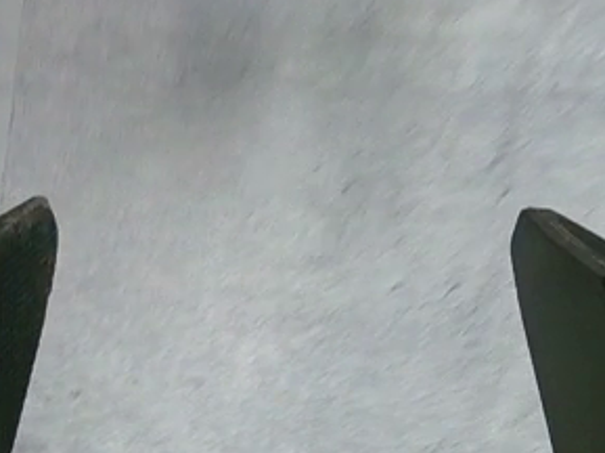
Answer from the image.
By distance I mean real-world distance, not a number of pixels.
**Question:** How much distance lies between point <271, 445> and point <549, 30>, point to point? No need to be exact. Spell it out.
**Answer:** One hundred fifty-five millimetres

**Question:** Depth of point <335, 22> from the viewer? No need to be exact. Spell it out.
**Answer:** Two hundred twenty-nine millimetres

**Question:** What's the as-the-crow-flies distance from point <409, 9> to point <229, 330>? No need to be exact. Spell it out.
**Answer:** One hundred ten millimetres

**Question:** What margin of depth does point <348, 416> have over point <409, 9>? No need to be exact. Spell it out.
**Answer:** Forty-one millimetres

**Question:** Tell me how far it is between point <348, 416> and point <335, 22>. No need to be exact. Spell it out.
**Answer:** One hundred twenty-six millimetres

